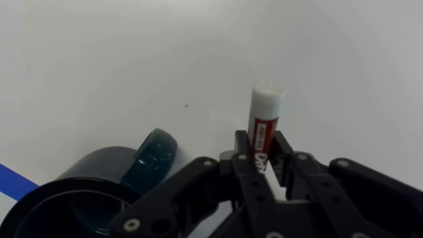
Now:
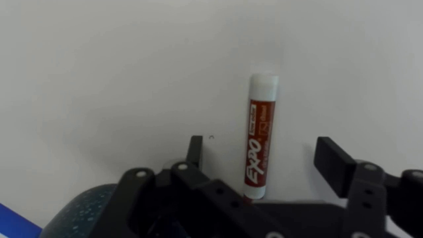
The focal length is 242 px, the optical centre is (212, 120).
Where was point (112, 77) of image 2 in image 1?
[109, 65]
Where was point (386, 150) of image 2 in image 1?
[318, 109]
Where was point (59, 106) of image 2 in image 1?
[69, 91]
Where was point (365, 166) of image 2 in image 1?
on the gripper
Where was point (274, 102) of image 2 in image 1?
moved
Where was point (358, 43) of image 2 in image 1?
[285, 31]
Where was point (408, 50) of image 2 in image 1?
[320, 35]
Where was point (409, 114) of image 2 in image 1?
[329, 81]
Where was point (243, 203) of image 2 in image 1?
on the gripper
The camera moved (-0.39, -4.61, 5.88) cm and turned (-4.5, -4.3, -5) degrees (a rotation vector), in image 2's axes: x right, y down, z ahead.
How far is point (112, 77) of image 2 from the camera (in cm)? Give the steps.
Match in image 1: (109, 65)
Lens distortion: small
Corrected for the turn = (109, 65) rotated by (4.5, 4.3, 5) degrees = (134, 38)
Disparity in y = 38 - 77 = -39 px
Pixels from centre = 38 - 120 = -82 px
Depth = (focal length * move down - pixels from centre * move ahead) / disparity = (242 * (-4.61) - (-82) * 5.88) / (-39) = (-1115.62 - (-482.16)) / (-39) = -633.46 / (-39) = 16.2 cm
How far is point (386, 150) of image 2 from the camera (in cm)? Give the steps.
Match in image 1: (318, 109)
Lens distortion: small
Corrected for the turn = (318, 109) rotated by (4.5, 4.3, 5) degrees = (342, 100)
Disparity in y = 100 - 150 = -50 px
Pixels from centre = 100 - 120 = -20 px
Depth = (focal length * move down - pixels from centre * move ahead) / disparity = (242 * (-4.61) - (-20) * 5.88) / (-50) = (-1115.62 - (-117.6)) / (-50) = -998.02 / (-50) = 20.0 cm
